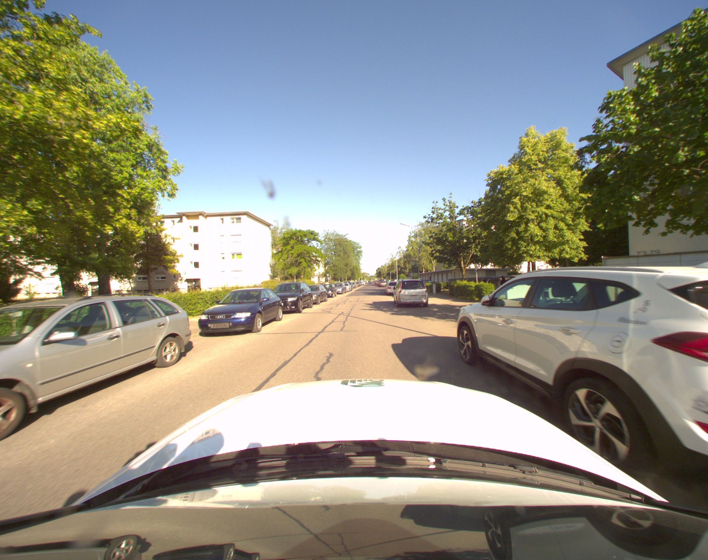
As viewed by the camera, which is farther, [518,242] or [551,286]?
[518,242]

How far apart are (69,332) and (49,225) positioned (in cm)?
766

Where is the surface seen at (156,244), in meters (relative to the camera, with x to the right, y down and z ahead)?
(-24.84, -4.05, 32.50)

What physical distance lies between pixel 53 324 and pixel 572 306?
6.10 meters

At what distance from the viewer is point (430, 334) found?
7.39 meters

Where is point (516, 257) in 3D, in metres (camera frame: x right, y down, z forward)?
(10.63, -1.37, 17.92)

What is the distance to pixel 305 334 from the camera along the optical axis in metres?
7.62

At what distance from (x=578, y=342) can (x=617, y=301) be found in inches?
17.4

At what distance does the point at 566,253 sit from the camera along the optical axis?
15741mm

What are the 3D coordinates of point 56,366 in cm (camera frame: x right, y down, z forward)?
(-376, 108, 329)

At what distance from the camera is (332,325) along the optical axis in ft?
29.4

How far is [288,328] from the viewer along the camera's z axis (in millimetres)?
8790

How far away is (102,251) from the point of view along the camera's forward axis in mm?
22167

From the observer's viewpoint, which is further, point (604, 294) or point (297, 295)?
point (297, 295)

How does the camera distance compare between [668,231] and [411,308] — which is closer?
[668,231]

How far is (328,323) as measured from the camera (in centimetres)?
959

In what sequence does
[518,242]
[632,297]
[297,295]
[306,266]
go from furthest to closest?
[306,266], [518,242], [297,295], [632,297]

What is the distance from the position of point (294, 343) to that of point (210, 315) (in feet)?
9.78

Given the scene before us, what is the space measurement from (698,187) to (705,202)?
42 cm

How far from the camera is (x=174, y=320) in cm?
538

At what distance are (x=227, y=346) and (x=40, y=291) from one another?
2274 inches

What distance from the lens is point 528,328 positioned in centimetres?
306

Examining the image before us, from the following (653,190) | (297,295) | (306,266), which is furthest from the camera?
(306,266)
